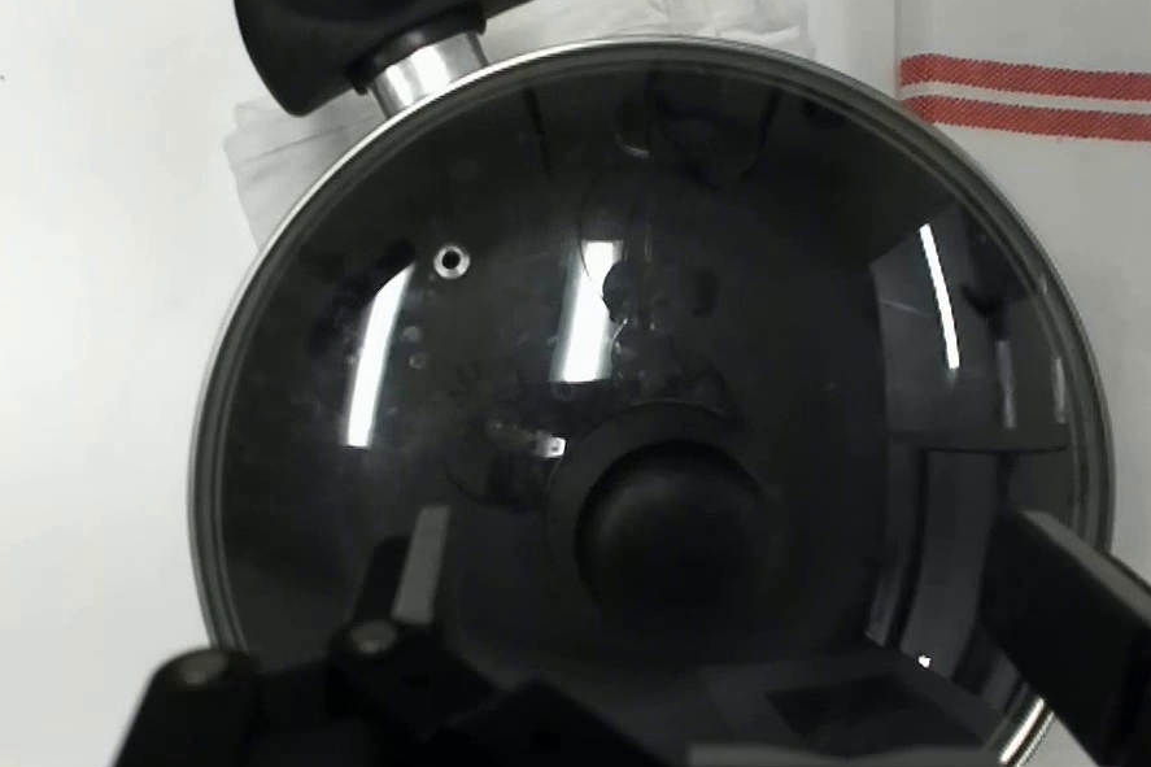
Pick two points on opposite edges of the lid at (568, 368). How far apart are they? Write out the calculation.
Physical size ≈ 23.3 cm
Edge pixels: (244, 294), (1107, 491)
Size in pixels = √((1107 − 244)² + (491 − 294)²) = 885 px
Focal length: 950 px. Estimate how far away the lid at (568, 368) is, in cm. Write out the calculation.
Distance from the camera = focal length × physical size / size in pixels = 950 × 23.3 / 885 = 25.0 cm
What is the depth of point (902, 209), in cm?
25.7
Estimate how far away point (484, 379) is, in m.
0.252
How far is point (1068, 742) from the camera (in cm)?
38.3
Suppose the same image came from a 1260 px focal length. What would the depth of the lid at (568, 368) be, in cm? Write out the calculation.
Distance from the camera = focal length × physical size / size in pixels = 1260 × 23.3 / 885 = 33.2 cm
